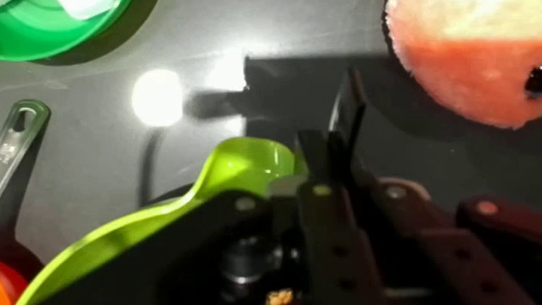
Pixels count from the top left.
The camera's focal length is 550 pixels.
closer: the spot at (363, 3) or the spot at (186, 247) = The spot at (186, 247).
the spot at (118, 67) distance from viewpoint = 11.7 in.
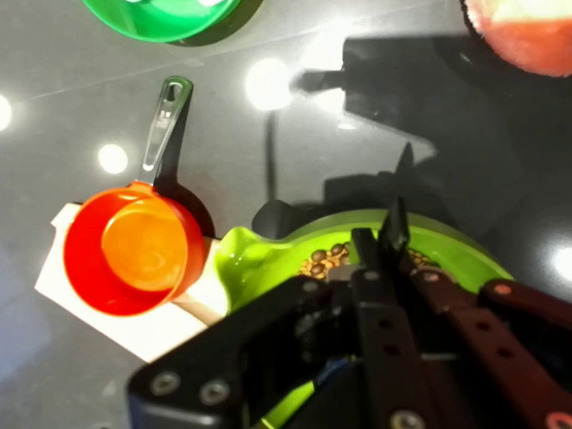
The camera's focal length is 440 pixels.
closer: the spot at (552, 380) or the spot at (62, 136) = The spot at (552, 380).
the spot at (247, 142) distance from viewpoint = 12.7 in.
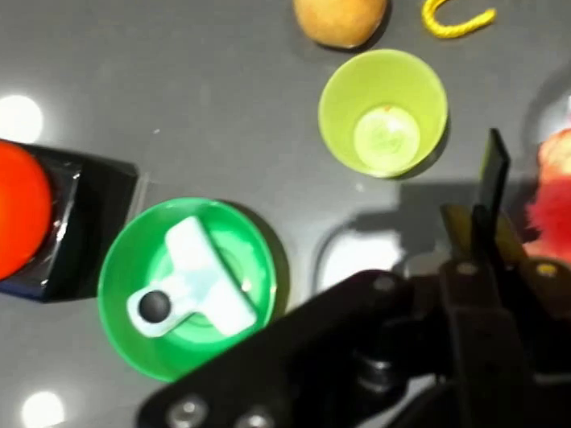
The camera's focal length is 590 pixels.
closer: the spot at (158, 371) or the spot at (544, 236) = The spot at (544, 236).
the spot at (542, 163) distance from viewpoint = 15.3 in.
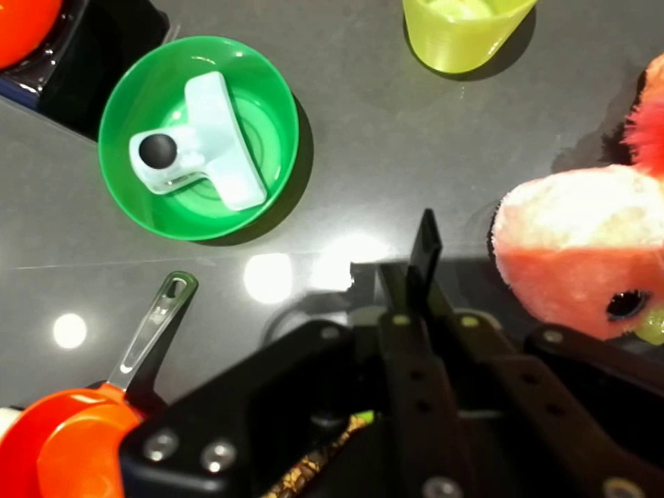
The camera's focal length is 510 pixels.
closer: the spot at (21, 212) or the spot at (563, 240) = The spot at (563, 240).
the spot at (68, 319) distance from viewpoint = 13.6 in.
